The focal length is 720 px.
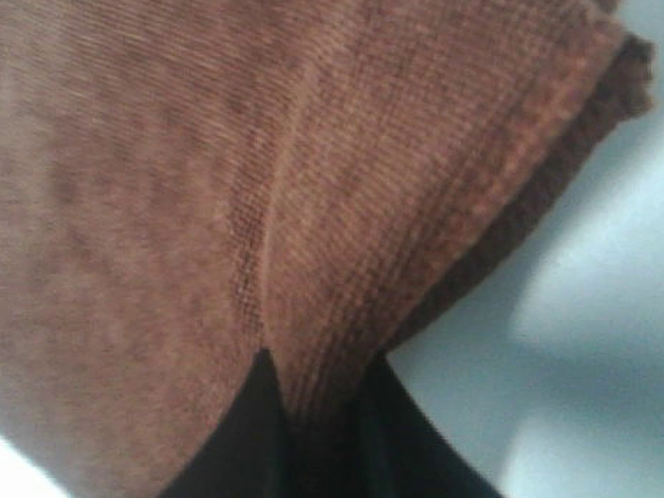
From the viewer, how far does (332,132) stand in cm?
10.2

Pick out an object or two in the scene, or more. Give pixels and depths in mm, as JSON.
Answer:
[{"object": "towel", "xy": [135, 139], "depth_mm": 140}]

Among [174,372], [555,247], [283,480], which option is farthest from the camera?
[174,372]

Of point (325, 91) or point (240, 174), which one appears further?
point (240, 174)

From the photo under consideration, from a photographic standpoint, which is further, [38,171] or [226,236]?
[38,171]

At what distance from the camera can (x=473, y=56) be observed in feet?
0.294

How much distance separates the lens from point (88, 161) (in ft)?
0.484

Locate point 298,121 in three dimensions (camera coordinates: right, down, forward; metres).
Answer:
(-0.005, -0.019, 0.108)

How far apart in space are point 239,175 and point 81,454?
3.33 inches

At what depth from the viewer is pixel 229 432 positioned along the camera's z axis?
0.296ft

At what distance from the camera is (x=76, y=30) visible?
5.54 inches

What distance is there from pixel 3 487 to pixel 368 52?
0.175 metres

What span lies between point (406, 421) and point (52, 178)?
3.95 inches

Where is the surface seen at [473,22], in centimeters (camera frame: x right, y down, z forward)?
(1.8, -2.8, 8.9)

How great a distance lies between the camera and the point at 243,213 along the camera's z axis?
125mm

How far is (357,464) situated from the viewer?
93mm

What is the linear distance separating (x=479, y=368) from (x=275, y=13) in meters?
0.066

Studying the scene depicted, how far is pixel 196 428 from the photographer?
0.143 m
